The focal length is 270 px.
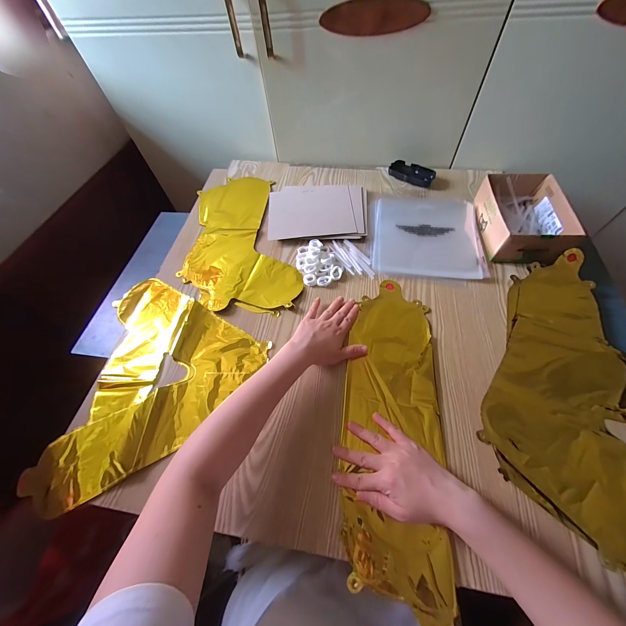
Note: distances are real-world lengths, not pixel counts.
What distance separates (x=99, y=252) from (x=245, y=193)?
0.620 meters

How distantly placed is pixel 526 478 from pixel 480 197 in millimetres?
524

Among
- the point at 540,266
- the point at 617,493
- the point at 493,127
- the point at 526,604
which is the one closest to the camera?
the point at 526,604

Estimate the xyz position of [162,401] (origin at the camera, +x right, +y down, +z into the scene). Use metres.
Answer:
(-0.238, 0.140, 0.417)

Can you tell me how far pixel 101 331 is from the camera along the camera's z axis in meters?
0.531

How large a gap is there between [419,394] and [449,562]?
0.189 metres

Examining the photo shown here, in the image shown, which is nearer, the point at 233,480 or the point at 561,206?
the point at 233,480

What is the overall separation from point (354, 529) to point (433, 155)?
2.604 ft

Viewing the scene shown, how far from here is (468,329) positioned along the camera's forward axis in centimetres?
45.5

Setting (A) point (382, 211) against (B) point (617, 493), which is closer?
(B) point (617, 493)

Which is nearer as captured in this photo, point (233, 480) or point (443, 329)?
point (233, 480)

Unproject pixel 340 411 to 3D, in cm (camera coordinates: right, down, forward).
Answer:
(4.1, 14.8, 39.9)

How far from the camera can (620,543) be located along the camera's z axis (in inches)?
12.10

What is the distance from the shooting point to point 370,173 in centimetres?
70.7

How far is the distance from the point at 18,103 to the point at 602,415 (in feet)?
4.590

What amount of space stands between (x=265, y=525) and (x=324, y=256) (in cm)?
44.2

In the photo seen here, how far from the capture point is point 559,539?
1.021 ft

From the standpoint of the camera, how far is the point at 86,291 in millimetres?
843

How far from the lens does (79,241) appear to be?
0.862 meters

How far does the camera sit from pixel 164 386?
0.432 meters

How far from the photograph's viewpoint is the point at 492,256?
1.690ft

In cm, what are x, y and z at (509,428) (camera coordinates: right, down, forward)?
(27.7, 16.3, 37.3)

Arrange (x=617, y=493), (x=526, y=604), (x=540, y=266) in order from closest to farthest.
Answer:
(x=526, y=604)
(x=617, y=493)
(x=540, y=266)
